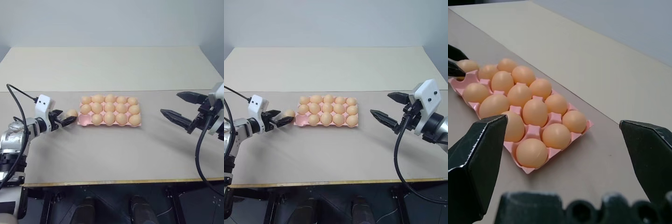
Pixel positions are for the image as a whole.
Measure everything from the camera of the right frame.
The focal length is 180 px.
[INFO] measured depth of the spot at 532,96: 31.6cm
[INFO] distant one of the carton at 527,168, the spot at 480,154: The carton at 527,168
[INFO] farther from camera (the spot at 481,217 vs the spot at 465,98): The spot at 465,98
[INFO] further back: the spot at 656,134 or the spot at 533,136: The spot at 533,136
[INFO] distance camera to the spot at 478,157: 6.1cm
